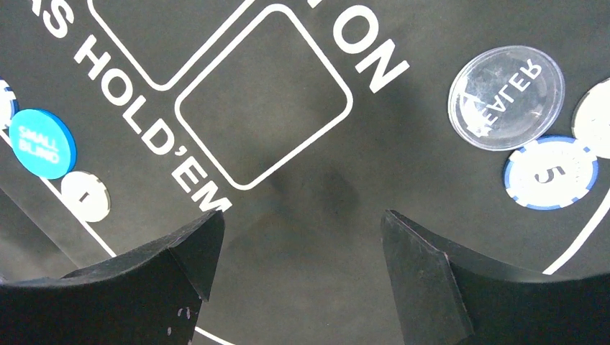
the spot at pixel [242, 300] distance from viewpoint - 230 mm
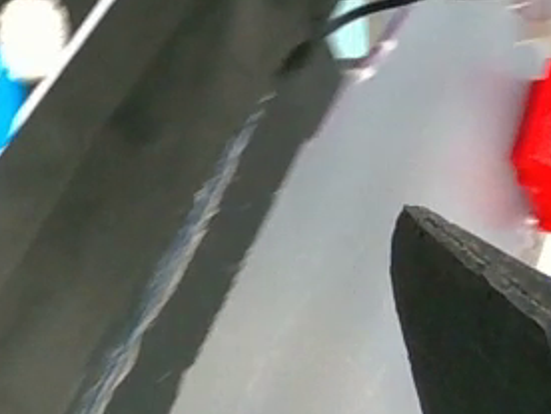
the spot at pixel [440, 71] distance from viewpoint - 756 mm
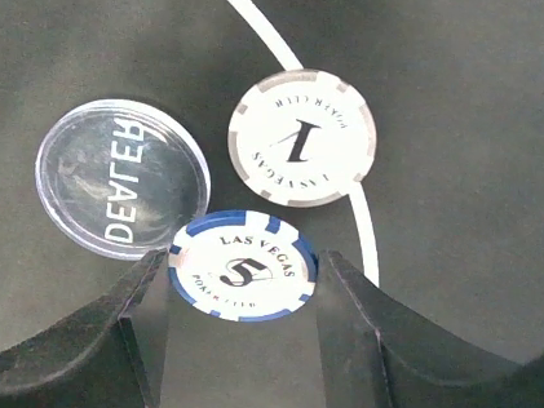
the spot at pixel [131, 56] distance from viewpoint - 144 mm
